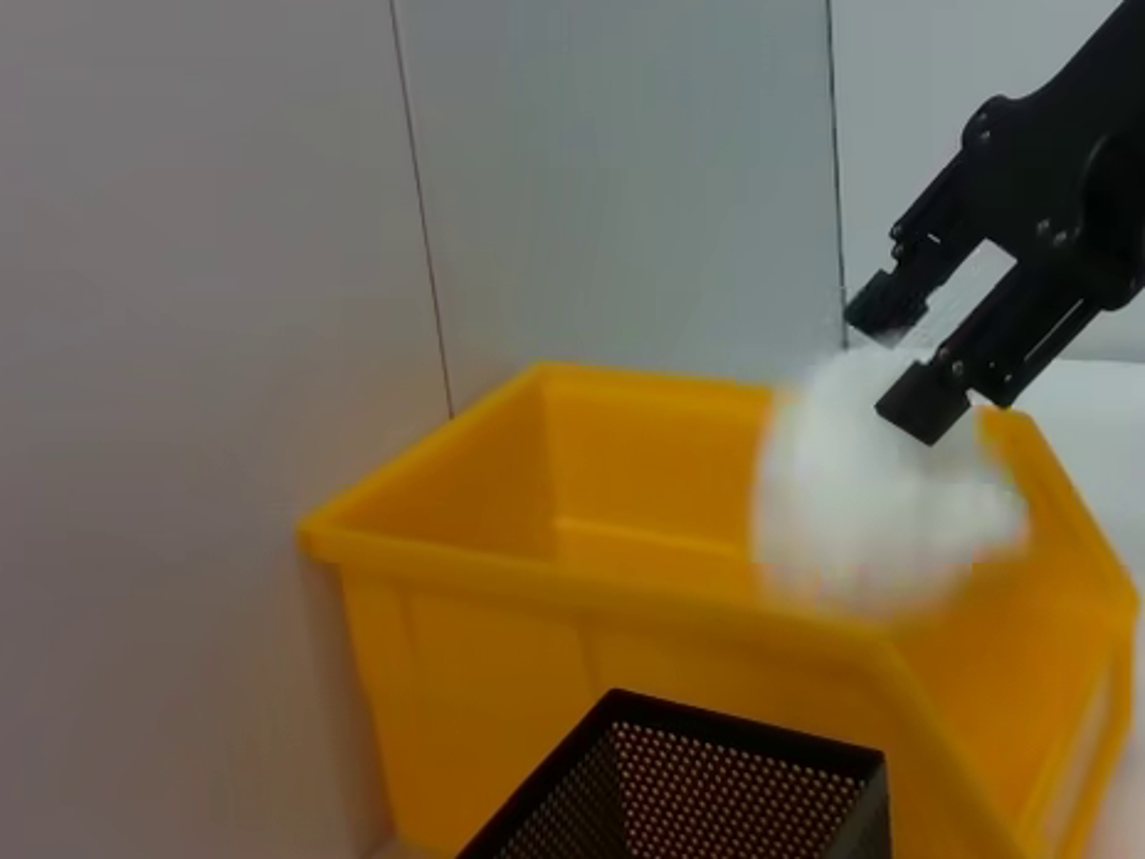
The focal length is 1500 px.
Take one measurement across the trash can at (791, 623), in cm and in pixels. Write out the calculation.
Physical size ≈ 23.9 cm
Opposite edges: (344, 609), (1133, 634)
Size in the image = √((1133 - 344)² + (634 - 609)²) = 789 px
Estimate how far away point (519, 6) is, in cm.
54.2
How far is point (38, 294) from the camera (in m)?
0.357
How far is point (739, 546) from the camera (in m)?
0.530
